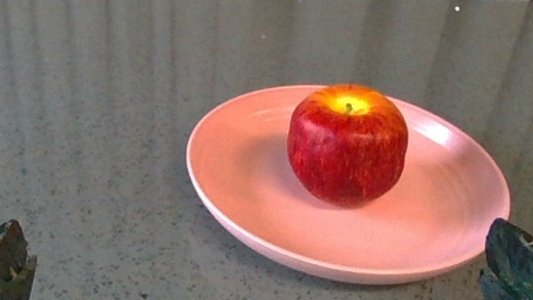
Q: How far does the hand have to reach forward to get level with the plate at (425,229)?
(a) 17cm
(b) 30cm
A: a
Q: how far r the fingers from the apple
(a) 10cm
(b) 22cm
A: b
Q: The plate is the target. How far do I shift sideways and vertically to align?
(a) 12cm to the left, then 15cm up
(b) 12cm to the right, then 15cm down
(c) 12cm to the left, then 15cm down
(d) 12cm to the right, then 15cm up
A: b
